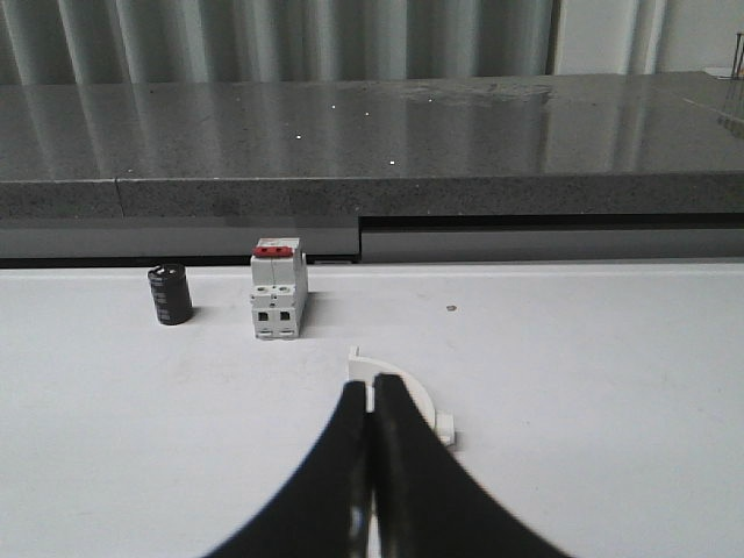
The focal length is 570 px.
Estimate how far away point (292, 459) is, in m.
0.354
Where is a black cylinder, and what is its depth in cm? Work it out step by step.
Pixel: (169, 285)
Edge pixels: (164, 265), (178, 323)
Apparent size = √((178 - 164)² + (323 - 265)²) = 60 px
Actual size ≈ 5.1 cm
Depth = focal length · actual size / apparent size = 570 · 5.1 / 60 = 48.5 cm
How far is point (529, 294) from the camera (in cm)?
52.5
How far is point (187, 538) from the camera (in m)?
0.306
